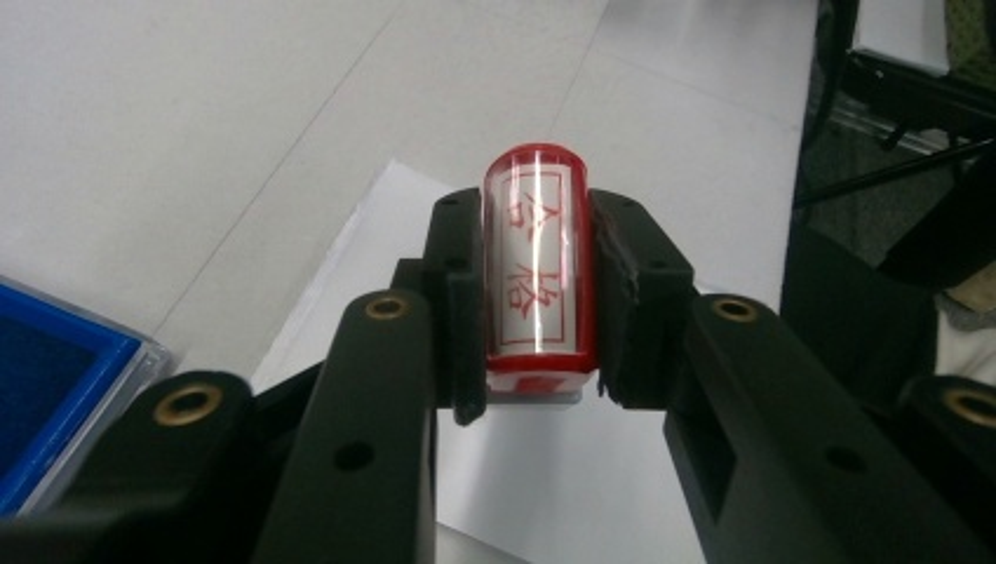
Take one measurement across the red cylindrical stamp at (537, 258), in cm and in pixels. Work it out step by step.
Real size ≈ 5.2 cm
Edges: (534, 144), (542, 393)
Apparent size = √((542 - 534)² + (393 - 144)²) = 249 px
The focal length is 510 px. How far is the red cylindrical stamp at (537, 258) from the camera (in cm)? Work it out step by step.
Depth = focal length × real size / apparent size = 510 × 5.2 / 249 = 10.7 cm
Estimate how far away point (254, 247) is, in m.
0.183
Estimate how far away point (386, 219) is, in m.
0.189
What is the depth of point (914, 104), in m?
0.661
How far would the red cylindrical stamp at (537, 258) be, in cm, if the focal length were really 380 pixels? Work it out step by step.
Depth = focal length × real size / apparent size = 380 × 5.2 / 249 = 7.9 cm
